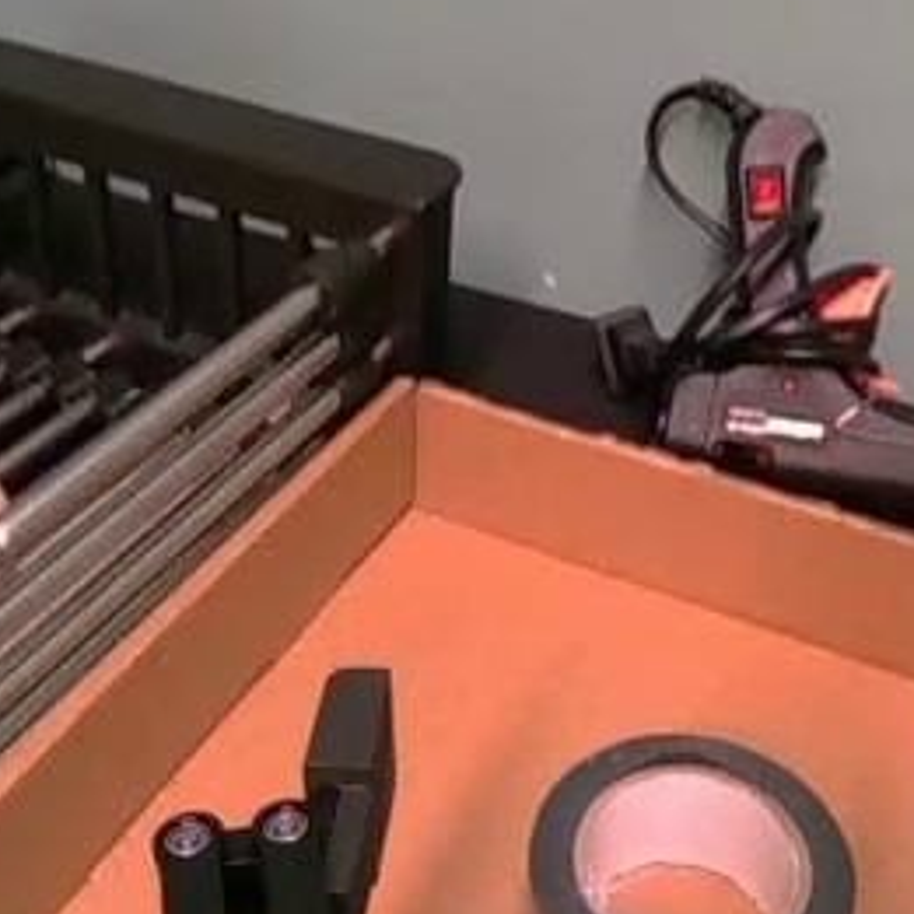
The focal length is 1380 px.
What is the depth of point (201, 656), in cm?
28.6
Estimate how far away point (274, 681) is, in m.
0.313
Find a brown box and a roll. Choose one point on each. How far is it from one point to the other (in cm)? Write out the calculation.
Brown box: at (565, 593), depth ~ 34.7 cm
Roll: at (691, 863), depth ~ 27.7 cm
Gap in the image plane ~ 4.9 cm
Depth gap = 34.7 - 27.7 = 7.0 cm
Distance = sqrt(gap in the image plane**2 + depth gap**2) = sqrt(4.9**2 + 7.0**2) = 8.5 cm
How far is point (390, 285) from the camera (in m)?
0.344
